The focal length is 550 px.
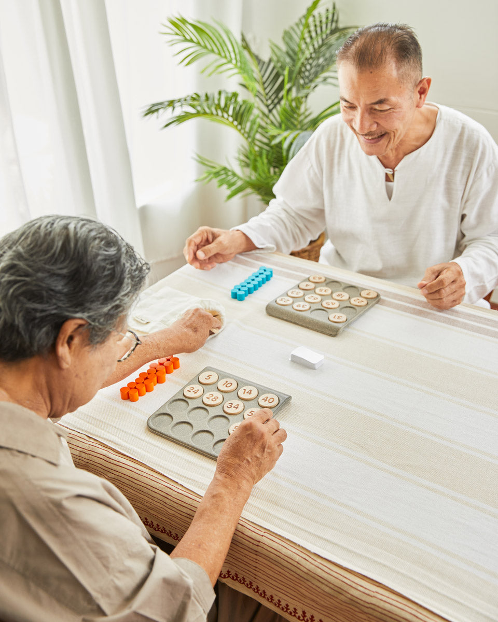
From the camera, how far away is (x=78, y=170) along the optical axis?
99.9 inches

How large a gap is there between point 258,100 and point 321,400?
2.78 m

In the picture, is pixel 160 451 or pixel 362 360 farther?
pixel 362 360

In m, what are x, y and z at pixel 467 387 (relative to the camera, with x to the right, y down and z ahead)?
(0.52, 0.18, 1.30)

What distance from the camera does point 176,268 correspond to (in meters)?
3.46

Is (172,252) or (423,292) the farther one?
(172,252)

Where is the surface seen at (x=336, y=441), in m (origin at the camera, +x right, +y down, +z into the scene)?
(0.18, 0.27, 1.13)

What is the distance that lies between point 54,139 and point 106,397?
161cm

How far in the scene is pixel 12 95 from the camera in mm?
2248

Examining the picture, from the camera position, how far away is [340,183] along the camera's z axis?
2.02 meters

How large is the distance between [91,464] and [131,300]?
42 cm

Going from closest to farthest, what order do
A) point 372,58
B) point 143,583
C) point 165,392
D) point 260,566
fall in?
point 143,583
point 260,566
point 165,392
point 372,58

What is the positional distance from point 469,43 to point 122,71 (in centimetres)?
176

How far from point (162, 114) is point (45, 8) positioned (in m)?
0.87

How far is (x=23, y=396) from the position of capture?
2.71ft

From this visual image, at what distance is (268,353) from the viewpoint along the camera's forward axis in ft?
4.62

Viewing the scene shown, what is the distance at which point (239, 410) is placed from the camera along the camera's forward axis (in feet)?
3.91

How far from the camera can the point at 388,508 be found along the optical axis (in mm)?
992

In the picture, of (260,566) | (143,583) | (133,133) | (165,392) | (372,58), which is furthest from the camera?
(133,133)

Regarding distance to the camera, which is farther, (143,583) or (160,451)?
(160,451)

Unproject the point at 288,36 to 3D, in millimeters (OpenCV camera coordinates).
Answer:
(217, -1522, 3020)

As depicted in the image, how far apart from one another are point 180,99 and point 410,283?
1478mm

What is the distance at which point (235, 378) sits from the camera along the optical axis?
1291mm
